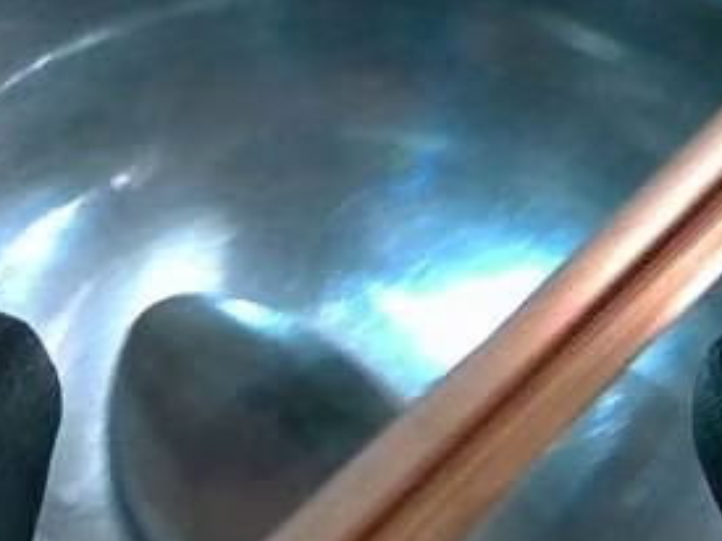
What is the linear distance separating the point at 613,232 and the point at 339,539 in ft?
0.154

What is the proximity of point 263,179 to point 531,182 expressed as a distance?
0.041 metres

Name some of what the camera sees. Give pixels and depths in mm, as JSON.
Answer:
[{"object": "chopsticks", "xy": [592, 271], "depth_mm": 115}, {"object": "bowl", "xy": [229, 242], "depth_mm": 161}, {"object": "spoon", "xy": [250, 458], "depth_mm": 135}]

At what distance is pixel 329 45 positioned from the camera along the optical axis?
15.9 cm

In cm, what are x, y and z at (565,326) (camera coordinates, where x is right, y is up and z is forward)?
(2.1, -0.6, 11.1)

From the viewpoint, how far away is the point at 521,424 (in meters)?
0.105

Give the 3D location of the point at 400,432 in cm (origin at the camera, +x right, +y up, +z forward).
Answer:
(0.4, -1.5, 10.3)

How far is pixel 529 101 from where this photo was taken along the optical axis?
161 millimetres

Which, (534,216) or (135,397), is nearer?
(135,397)

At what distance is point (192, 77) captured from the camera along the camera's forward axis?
0.158 metres

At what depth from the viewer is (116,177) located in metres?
0.158

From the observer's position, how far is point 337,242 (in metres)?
0.164

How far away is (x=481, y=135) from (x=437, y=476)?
0.251ft

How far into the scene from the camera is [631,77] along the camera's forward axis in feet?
0.511

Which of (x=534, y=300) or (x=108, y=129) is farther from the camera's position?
(x=108, y=129)

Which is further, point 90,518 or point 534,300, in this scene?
point 90,518

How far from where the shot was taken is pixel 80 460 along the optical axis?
0.147m

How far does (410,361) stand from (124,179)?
0.166 ft
